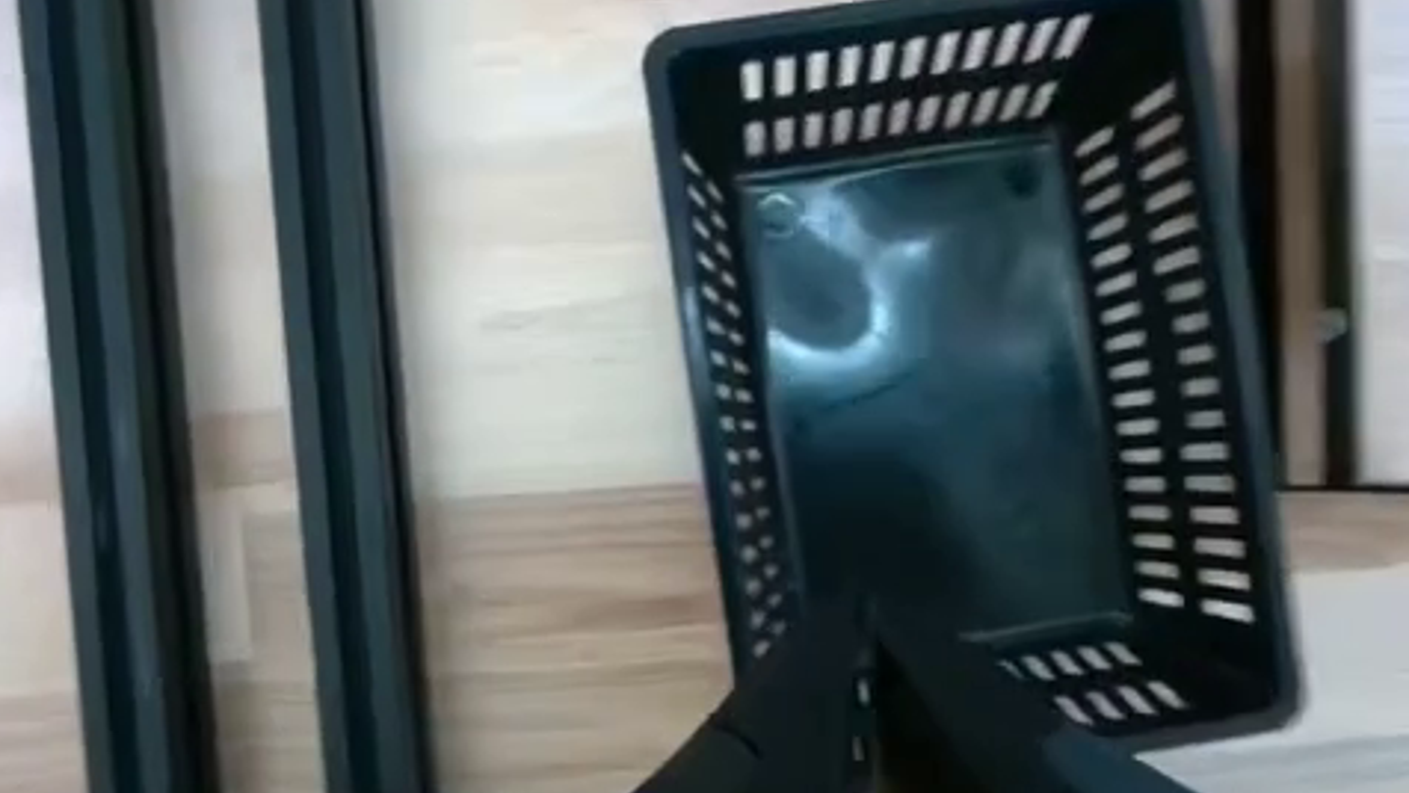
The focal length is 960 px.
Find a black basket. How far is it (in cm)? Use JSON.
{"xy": [951, 211], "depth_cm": 24.2}
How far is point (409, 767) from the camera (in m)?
0.230
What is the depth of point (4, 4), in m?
0.239
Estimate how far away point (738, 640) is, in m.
0.194
